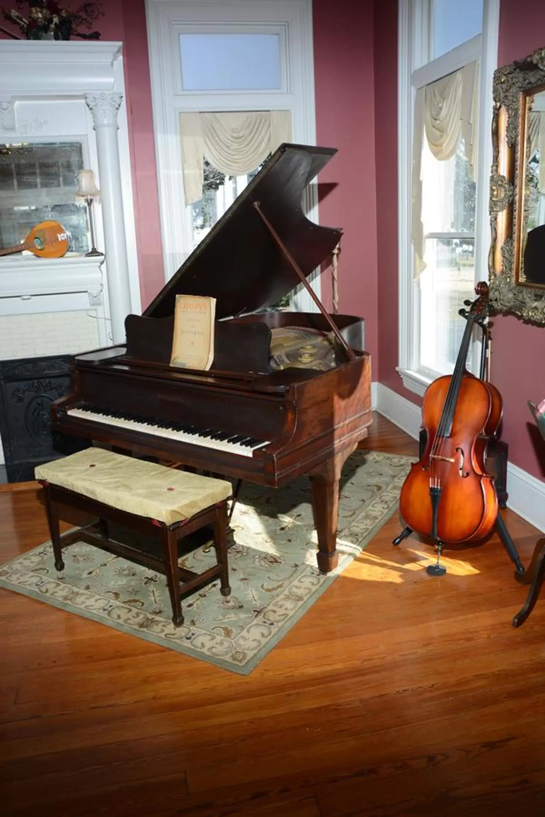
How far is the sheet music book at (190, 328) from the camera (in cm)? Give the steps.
Edge pixels: (198, 296), (191, 370)
Physical span ≈ 33.4 cm
Apparent span = √((198 - 191)² + (370 - 296)²) = 74 px
Focal length ≈ 690 px
Depth = focal length × physical span / apparent span = 690 × 33.4 / 74 = 311.4 cm
